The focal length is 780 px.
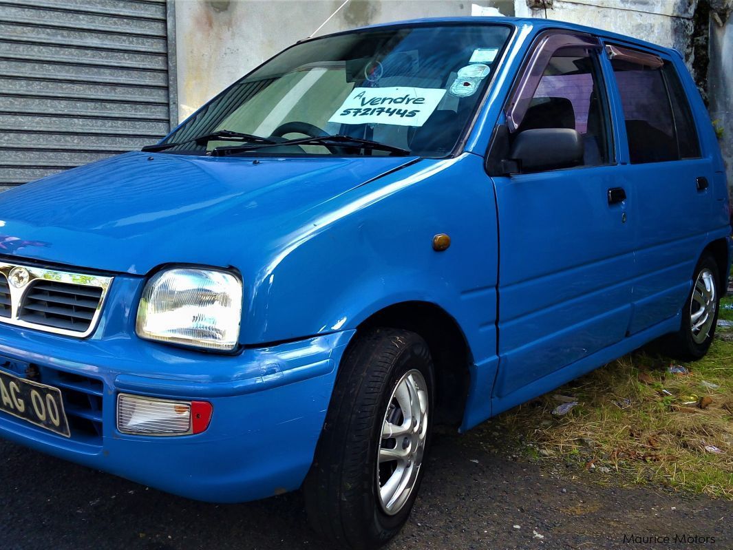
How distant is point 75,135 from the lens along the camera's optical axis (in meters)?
6.76

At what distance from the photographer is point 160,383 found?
1937 mm

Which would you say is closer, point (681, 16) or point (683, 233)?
point (683, 233)

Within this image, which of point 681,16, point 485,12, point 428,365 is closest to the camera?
point 428,365

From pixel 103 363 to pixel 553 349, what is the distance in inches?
68.4

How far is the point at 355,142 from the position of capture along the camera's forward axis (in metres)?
2.71

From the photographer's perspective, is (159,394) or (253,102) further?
(253,102)

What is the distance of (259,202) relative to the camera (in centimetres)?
224

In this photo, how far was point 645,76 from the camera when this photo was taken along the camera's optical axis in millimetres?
3952

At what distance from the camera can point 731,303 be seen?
611cm

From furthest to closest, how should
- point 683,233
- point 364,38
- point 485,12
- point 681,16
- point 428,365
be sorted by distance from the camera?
1. point 681,16
2. point 485,12
3. point 683,233
4. point 364,38
5. point 428,365

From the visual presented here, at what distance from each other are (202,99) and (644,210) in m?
4.63

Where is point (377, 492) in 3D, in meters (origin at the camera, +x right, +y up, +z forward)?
(0.03, -0.65, 2.34)

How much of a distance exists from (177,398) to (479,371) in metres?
1.10

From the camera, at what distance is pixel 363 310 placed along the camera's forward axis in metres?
2.19

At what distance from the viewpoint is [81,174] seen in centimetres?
287

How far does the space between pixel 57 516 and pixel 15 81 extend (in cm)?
491

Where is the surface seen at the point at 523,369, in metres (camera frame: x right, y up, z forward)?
(0.58, -0.35, 2.88)

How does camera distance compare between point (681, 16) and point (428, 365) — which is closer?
point (428, 365)

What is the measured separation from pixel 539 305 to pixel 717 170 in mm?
2163

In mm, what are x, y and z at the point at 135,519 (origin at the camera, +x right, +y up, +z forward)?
(-771, -815, 2593)

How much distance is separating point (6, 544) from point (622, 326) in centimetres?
260

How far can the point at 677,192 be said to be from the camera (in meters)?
3.89
